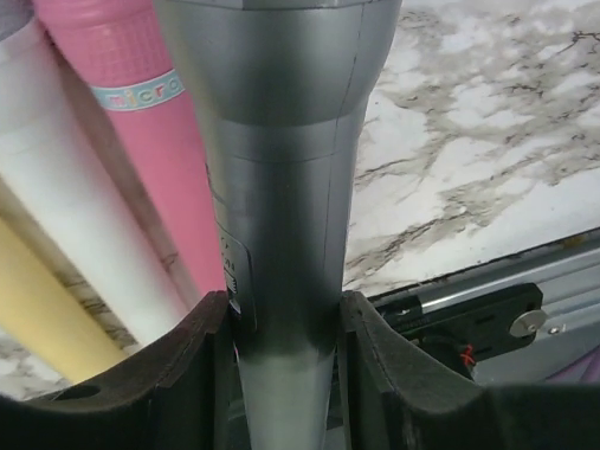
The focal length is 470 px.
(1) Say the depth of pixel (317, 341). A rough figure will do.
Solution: 14 centimeters.
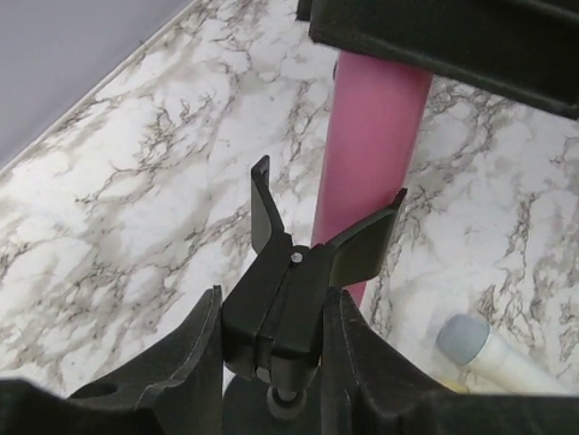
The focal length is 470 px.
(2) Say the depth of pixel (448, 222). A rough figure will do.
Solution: 53 centimeters.
